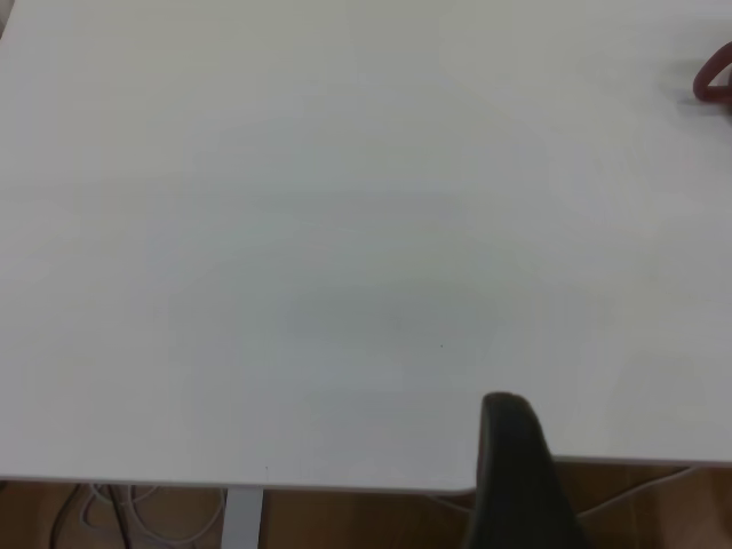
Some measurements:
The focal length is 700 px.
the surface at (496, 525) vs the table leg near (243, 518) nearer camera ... The surface at (496, 525)
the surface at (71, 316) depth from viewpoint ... 0.504 m
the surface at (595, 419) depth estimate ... 0.472 m
